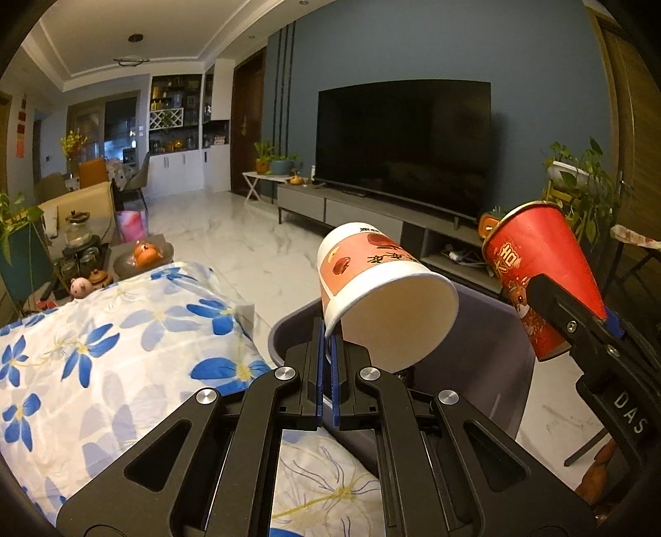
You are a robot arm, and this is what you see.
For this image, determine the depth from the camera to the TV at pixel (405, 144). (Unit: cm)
142.6 cm
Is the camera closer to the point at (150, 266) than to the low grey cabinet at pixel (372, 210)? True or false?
True
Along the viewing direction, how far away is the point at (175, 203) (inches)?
124.6 in
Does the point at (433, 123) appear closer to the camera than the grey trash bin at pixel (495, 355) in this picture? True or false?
False
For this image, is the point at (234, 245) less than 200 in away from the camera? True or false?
True
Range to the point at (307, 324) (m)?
0.244 m
